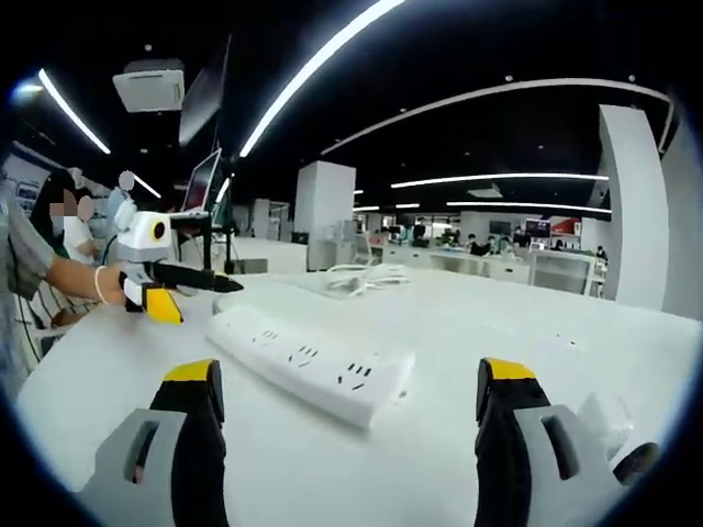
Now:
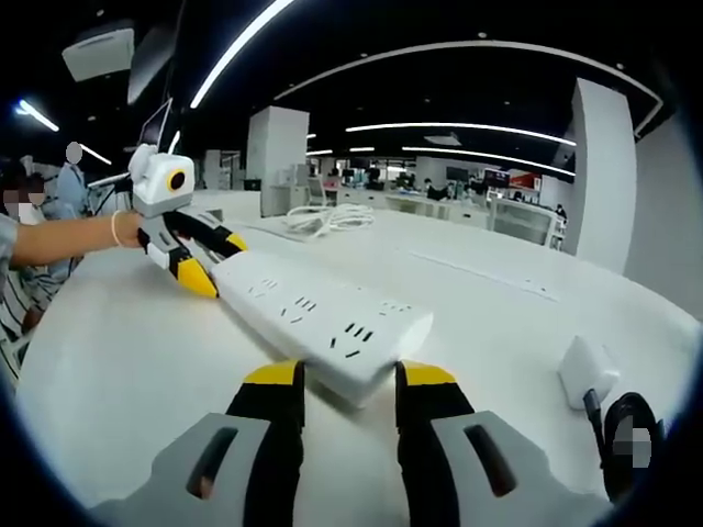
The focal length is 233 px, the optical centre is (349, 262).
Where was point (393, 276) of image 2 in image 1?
[421, 336]
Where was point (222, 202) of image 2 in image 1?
[268, 252]
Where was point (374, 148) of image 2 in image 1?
[419, 205]
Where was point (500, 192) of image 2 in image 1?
[542, 242]
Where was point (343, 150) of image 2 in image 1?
[389, 207]
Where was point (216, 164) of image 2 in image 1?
[266, 213]
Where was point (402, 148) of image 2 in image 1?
[446, 204]
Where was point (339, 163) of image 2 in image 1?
[386, 219]
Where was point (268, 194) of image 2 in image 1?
[315, 249]
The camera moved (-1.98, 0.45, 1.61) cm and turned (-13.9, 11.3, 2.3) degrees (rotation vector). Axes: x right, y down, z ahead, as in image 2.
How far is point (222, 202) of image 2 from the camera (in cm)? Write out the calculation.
In image 1: (268, 252)
Lens distortion: too large to triangulate
Depth by eye ~ 186.5 cm
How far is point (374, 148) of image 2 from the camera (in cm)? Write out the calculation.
In image 1: (419, 205)
Lens distortion: too large to triangulate
Depth by eye ~ 485.3 cm
